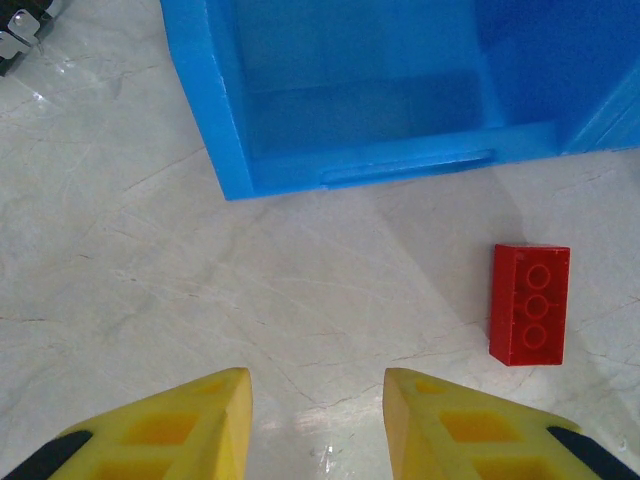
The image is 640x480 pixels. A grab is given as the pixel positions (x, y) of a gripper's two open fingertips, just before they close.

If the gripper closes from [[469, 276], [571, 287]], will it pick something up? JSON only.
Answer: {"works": true}

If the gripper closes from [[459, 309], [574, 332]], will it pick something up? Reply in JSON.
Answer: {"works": true}

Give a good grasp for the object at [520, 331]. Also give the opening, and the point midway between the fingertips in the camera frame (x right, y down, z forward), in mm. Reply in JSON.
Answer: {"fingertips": [[464, 310], [574, 271]], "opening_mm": 69, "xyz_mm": [117, 28, 222]}

